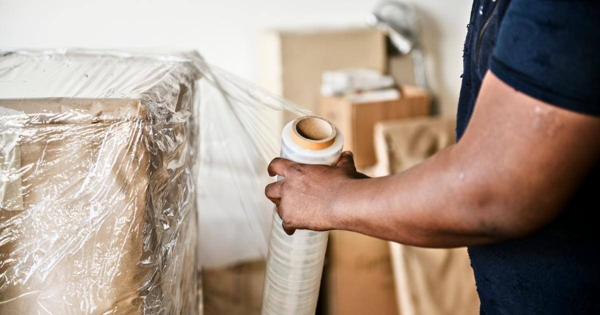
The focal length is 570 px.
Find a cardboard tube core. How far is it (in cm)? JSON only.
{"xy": [313, 132], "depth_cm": 70.9}
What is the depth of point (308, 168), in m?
0.668
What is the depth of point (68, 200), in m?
0.663
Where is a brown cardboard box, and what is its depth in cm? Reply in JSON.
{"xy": [312, 59], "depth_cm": 183.7}
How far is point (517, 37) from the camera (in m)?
0.532
